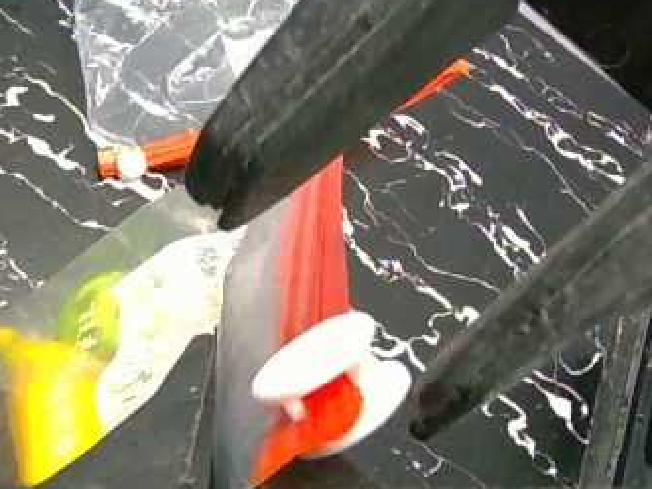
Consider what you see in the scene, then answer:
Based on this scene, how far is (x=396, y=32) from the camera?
80 millimetres

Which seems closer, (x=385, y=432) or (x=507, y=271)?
(x=385, y=432)

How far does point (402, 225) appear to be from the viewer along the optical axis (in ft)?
1.654

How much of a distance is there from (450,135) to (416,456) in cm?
24.7

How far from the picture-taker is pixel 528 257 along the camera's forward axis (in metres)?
0.548

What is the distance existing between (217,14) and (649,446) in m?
0.376

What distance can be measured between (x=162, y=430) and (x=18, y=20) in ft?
1.311

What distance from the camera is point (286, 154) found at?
8.1cm

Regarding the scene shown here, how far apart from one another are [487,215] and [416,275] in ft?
0.294

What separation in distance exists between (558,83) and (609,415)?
0.294 metres

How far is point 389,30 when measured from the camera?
7.8 centimetres

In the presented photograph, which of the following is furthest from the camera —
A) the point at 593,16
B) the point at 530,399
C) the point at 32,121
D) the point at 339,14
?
the point at 530,399

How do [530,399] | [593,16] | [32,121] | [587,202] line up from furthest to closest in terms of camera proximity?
[587,202]
[530,399]
[32,121]
[593,16]

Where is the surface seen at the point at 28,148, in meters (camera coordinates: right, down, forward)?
(-0.157, -0.051, 0.393)

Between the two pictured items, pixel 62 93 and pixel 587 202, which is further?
pixel 587 202

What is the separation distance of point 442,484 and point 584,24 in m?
0.337

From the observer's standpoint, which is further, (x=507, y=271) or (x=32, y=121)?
(x=507, y=271)

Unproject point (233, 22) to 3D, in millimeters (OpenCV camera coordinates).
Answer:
(-55, -130, 451)

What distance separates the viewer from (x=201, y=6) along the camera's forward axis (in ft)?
1.441

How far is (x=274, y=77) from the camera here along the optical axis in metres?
0.075

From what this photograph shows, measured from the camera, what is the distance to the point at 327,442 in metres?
0.084

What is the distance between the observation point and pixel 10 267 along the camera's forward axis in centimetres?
35.7

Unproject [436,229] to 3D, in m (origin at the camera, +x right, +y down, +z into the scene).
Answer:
(0.071, -0.009, 0.517)
